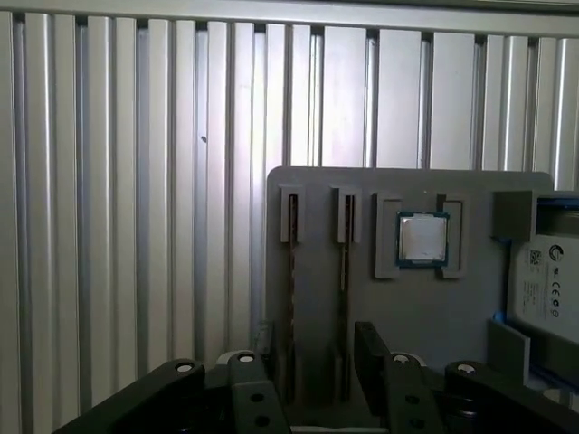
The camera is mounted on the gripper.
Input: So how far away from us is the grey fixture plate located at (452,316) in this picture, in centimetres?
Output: approximately 25.3 centimetres
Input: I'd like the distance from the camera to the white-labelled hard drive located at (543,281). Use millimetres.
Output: approximately 218 millimetres
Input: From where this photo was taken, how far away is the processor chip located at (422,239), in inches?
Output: approximately 9.3 inches
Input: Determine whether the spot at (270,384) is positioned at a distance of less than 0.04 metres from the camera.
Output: no
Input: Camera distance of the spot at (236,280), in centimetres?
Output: approximately 25.2 centimetres
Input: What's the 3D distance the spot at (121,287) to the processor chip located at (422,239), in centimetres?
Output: approximately 20.9 centimetres
